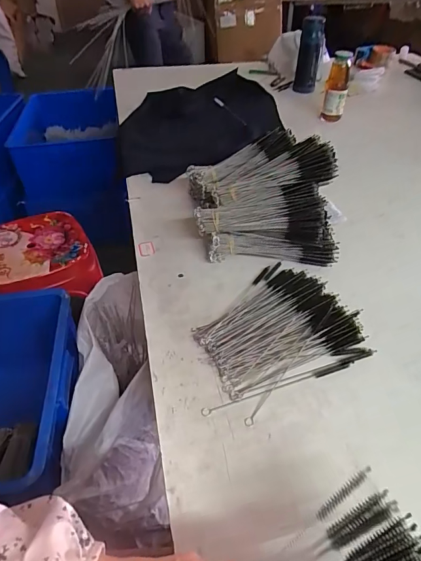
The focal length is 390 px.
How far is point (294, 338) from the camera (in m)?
0.513
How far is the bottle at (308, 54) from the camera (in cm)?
122.9
